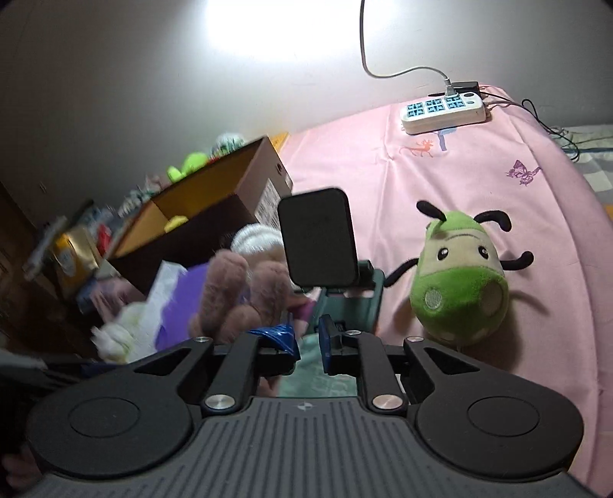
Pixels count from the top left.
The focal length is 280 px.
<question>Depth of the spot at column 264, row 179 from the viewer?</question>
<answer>roughly 42.6 centimeters</answer>
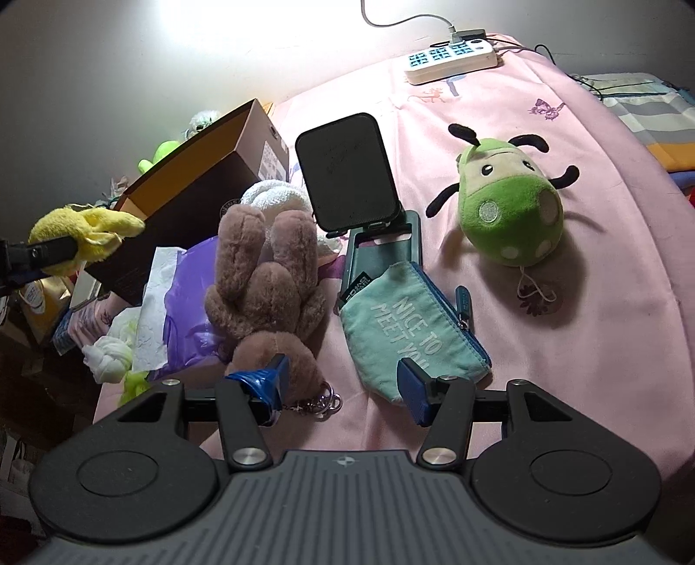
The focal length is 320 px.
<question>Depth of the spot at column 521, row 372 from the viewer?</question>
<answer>roughly 18.7 centimeters</answer>
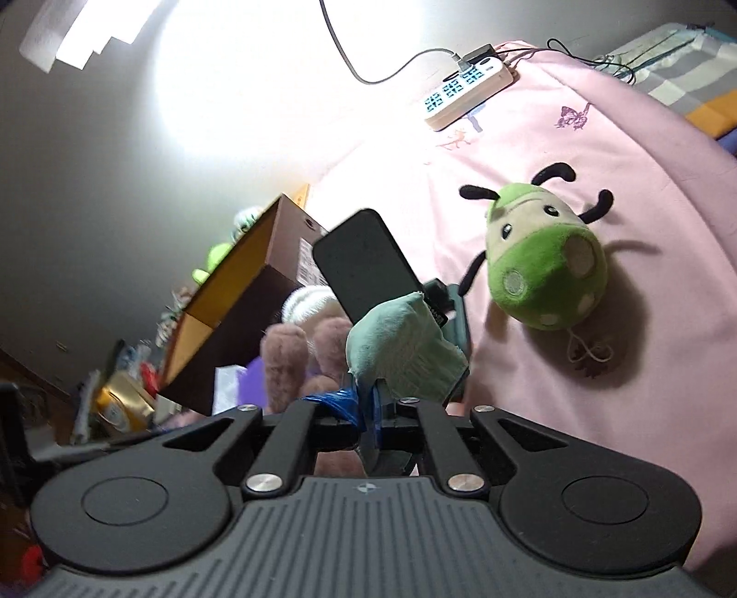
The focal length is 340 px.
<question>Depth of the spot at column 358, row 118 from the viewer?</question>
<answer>roughly 68.3 centimeters</answer>
